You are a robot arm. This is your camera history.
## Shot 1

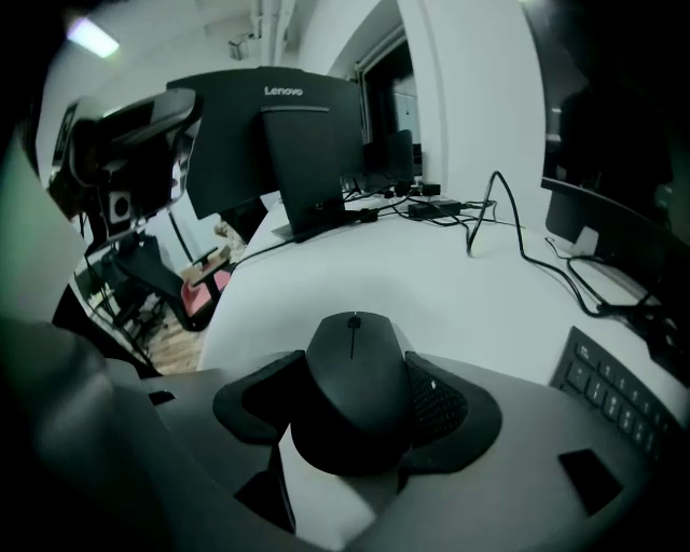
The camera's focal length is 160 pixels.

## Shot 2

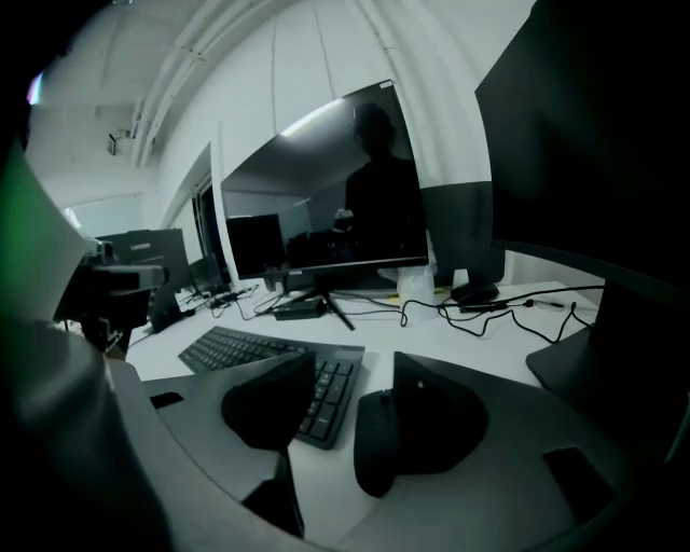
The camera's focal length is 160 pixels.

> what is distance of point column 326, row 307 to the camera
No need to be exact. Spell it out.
four hundred eleven millimetres
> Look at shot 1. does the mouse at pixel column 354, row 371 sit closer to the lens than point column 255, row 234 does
yes
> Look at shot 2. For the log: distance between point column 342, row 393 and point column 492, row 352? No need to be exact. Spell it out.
two hundred nine millimetres
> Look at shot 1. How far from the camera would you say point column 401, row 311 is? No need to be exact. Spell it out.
one hundred forty-six millimetres
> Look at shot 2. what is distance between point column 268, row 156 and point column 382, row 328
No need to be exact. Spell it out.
four hundred ninety-one millimetres
